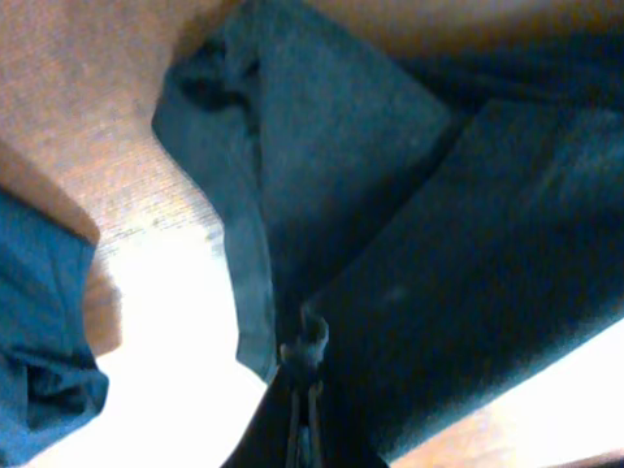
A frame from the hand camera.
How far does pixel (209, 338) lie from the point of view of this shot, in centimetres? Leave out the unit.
24.4
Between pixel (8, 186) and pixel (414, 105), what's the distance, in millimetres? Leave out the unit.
179
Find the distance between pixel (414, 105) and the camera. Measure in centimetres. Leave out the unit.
17.1
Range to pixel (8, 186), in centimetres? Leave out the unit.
18.5
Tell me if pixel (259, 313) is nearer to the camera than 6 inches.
No
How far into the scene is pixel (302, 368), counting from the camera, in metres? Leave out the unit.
0.086
